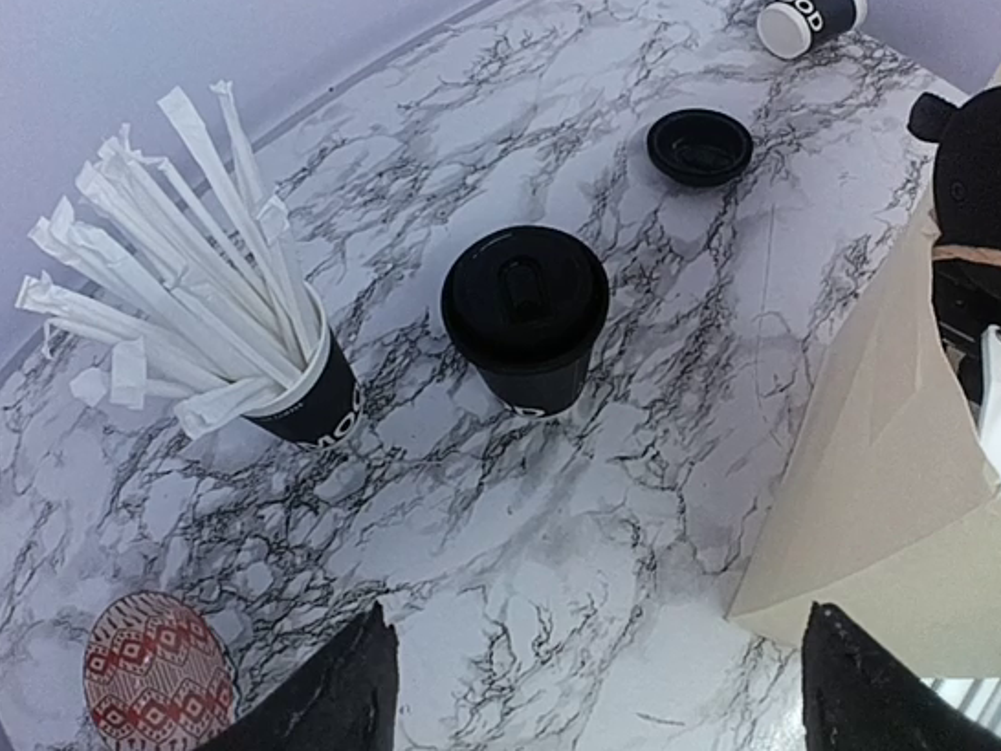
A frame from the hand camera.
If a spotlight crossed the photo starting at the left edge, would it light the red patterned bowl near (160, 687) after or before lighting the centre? before
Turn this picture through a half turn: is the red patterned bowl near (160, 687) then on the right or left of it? right
